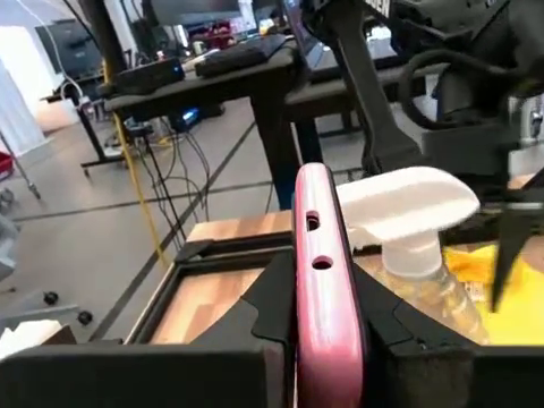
- distance from camera to the spot at pixel (346, 356) (centimeters): 6.1
- the spot at pixel (283, 87) range from camera (centimeters): 77.2
- depth reading for the spot at pixel (493, 143) (centimeters): 28.0
- the spot at pixel (113, 309) depth estimate (centimeters): 181.0
- depth at the spot at pixel (303, 43) (centimeters): 83.8
- the spot at pixel (79, 50) distance from viewpoint (centimeters): 361.2
